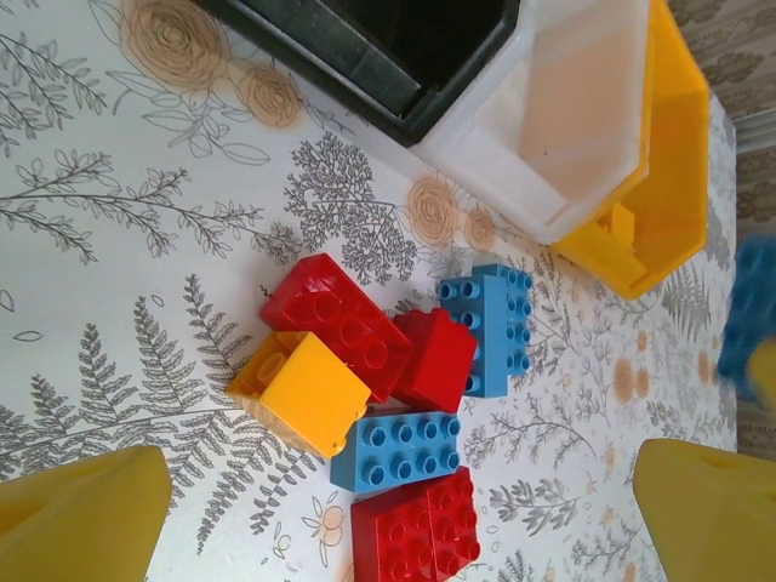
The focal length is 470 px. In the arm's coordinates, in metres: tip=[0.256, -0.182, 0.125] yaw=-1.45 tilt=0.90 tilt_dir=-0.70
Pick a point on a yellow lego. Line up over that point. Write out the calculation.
Yellow lego: at (300, 391)
Where the gripper would land: (198, 412)
Gap right in the image ≈ 0.025 m
Gap up in the image ≈ 0.008 m
Image right, in the arm's axes = (cos(yaw), sin(yaw)) = (cos(-1.45), sin(-1.45)) = (0.121, -0.993)
Image up, in the arm's axes = (-sin(yaw), cos(yaw)) = (0.993, 0.121)
Move = gap right × image right + gap up × image up = 0.025 × (0.121, -0.993) + 0.008 × (0.993, 0.121) = (0.011, -0.024) m
Target = tip + move = (0.256, -0.182) + (0.011, -0.024) = (0.267, -0.206) m
Length of the move = √(0.011² + (-0.024)²) = 0.026 m
Already lined up (within 0.02 m)? 0.026 ≥ 0.02, so no
